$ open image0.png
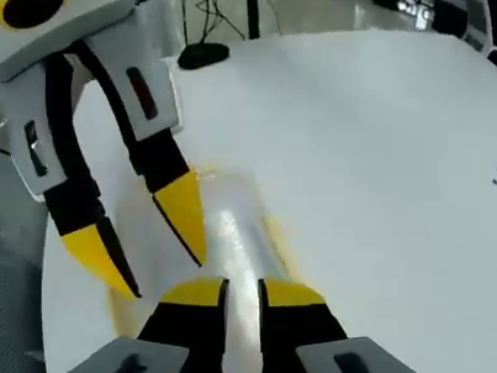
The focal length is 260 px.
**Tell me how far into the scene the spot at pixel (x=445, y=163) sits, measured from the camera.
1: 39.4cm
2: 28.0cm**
2

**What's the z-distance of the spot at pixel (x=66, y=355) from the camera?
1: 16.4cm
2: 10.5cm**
1

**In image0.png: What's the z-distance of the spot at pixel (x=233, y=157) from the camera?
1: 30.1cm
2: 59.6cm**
1

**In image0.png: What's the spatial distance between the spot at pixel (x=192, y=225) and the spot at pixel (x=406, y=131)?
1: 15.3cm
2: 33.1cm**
2

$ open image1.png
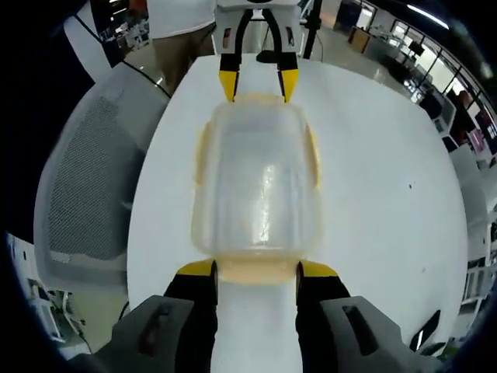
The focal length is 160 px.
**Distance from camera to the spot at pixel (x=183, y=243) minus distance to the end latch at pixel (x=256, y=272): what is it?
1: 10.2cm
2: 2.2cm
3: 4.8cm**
1

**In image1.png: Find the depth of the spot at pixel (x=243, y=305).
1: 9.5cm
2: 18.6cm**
2

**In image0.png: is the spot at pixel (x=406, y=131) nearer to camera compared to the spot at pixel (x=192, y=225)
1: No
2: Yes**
1

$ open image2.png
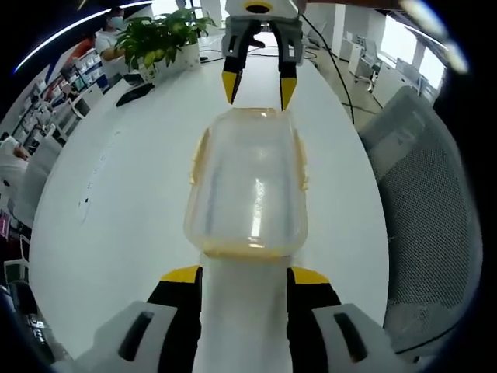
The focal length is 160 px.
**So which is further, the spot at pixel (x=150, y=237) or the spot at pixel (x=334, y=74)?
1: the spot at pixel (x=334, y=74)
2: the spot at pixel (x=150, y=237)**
1

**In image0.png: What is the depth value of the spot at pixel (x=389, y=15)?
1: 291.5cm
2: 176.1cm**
1

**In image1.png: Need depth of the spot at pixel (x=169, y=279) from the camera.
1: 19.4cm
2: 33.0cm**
1

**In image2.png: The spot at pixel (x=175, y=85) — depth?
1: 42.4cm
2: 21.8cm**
1

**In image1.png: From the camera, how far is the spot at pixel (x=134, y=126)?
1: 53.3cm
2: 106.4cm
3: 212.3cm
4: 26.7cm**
4

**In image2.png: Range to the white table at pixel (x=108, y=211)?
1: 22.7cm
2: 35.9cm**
1

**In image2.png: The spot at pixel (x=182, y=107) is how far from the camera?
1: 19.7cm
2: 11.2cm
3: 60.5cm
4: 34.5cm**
4

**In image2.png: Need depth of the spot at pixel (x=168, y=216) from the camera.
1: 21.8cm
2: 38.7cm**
1

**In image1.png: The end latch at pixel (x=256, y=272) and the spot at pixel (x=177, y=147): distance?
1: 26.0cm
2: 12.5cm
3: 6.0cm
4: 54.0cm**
1

